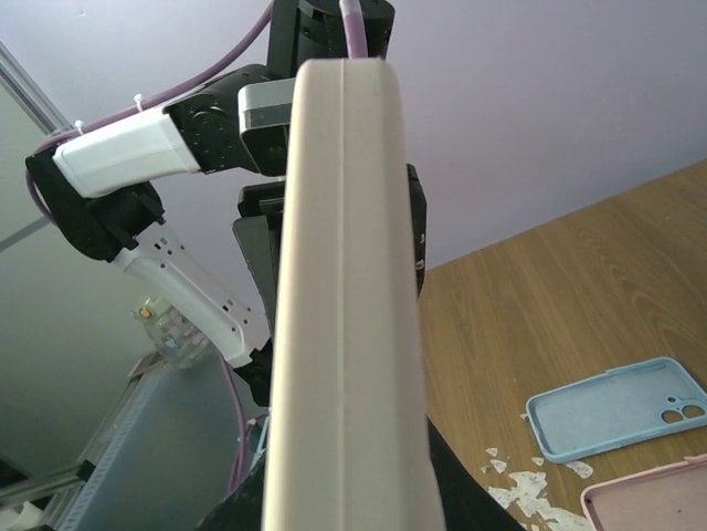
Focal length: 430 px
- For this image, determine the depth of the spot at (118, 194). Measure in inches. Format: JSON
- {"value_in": 18}
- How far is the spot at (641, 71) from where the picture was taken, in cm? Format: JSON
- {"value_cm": 64}
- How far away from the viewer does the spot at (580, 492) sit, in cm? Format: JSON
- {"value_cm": 38}
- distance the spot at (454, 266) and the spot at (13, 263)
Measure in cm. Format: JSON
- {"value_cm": 92}
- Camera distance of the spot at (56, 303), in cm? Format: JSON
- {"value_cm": 97}
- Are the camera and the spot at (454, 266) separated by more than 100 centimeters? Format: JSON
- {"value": false}
